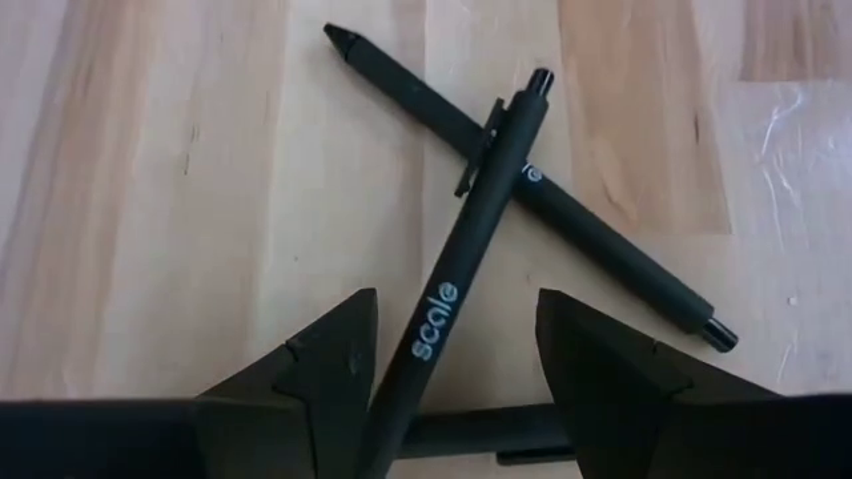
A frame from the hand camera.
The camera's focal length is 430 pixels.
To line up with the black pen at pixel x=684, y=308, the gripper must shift right.
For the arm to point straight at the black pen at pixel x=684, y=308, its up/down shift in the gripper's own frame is 0.1 cm up.
